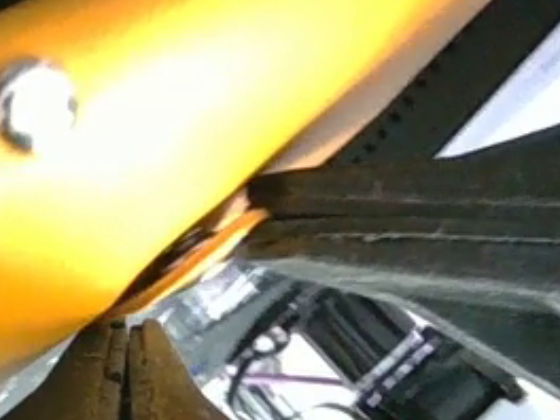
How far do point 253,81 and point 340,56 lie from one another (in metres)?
0.013

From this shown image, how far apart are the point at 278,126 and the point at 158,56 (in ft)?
0.065

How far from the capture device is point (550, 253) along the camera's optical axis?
0.118 m

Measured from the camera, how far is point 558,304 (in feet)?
0.409

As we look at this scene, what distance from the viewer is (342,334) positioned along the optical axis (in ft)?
1.960

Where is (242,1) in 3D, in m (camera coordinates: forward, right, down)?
(0.078, -0.003, -0.018)

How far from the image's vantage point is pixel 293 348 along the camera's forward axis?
0.604 m

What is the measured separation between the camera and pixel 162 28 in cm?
7.3

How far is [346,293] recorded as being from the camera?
60.5 centimetres

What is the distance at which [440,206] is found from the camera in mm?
119

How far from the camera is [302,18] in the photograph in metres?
0.084

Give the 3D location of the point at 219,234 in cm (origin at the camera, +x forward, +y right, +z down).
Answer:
(12.2, -0.8, 0.3)

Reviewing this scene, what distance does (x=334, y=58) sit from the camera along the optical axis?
0.090m

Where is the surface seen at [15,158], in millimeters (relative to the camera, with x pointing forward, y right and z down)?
(63, -19, -4)
